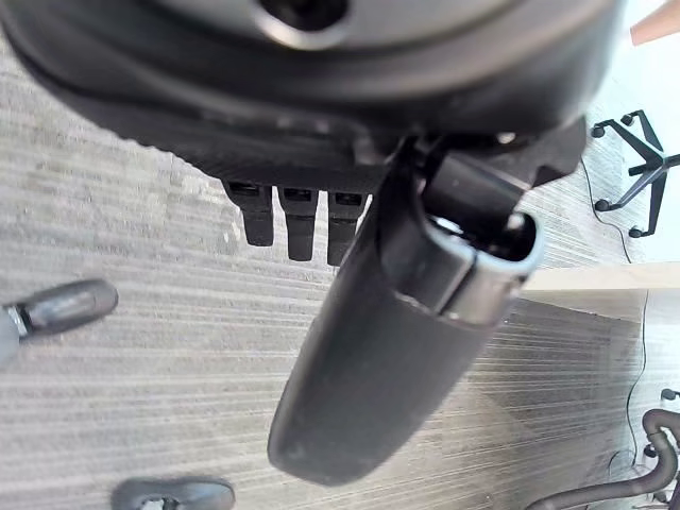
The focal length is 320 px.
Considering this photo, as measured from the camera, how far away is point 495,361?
0.991 meters

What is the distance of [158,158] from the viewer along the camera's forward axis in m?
0.539

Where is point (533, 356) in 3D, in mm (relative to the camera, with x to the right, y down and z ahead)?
(601, 297, 1081)

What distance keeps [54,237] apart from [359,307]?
0.611 m

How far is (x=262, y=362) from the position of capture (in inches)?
24.76

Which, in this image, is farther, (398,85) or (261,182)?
(261,182)

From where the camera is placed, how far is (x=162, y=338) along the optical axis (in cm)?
54.7

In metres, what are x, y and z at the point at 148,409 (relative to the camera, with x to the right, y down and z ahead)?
(-0.342, 0.235, 0.537)

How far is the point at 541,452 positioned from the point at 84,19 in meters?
1.378

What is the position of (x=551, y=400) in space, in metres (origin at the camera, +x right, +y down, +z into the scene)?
(0.681, 0.455, 1.112)

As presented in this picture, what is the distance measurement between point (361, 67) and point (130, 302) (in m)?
0.607

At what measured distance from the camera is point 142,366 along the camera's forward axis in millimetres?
533

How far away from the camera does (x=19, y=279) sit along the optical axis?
0.455 meters

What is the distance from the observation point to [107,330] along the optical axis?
510mm

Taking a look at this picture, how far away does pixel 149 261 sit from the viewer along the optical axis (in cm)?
53.6

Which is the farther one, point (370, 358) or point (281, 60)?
point (370, 358)

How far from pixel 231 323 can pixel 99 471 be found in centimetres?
29.1

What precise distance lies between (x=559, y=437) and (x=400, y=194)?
1.407 m

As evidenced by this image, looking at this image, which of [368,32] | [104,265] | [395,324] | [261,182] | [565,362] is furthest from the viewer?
[565,362]

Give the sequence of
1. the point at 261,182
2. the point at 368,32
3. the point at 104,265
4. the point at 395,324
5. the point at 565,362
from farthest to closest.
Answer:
the point at 565,362 → the point at 104,265 → the point at 261,182 → the point at 395,324 → the point at 368,32

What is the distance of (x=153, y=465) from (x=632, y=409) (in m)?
1.740

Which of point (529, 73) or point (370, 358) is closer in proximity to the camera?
point (529, 73)

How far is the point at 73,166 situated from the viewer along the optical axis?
19.29 inches
